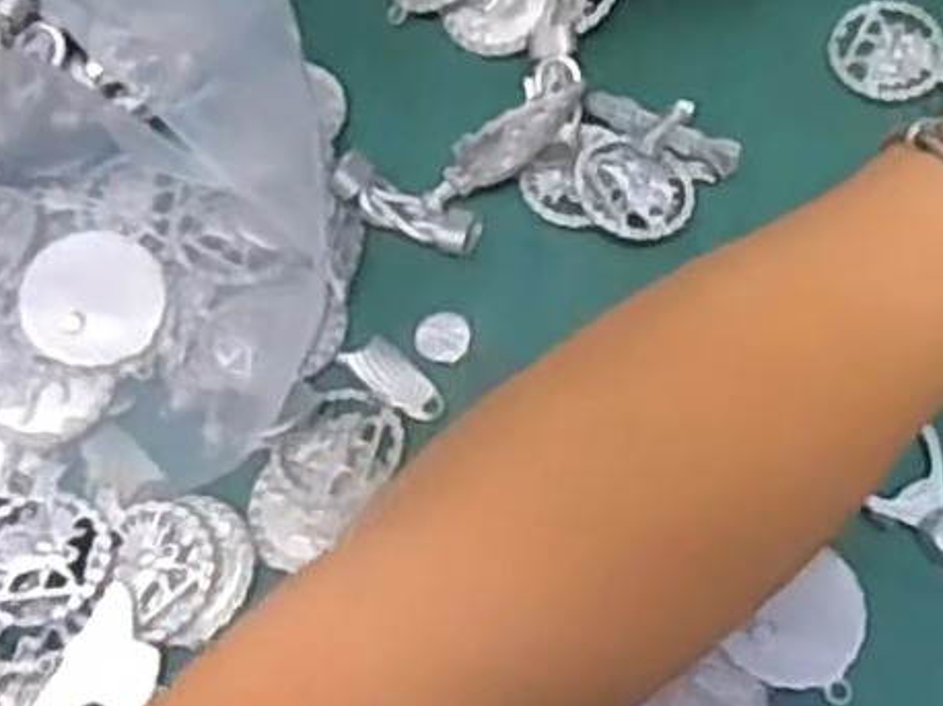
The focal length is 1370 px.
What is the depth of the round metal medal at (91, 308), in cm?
36.6
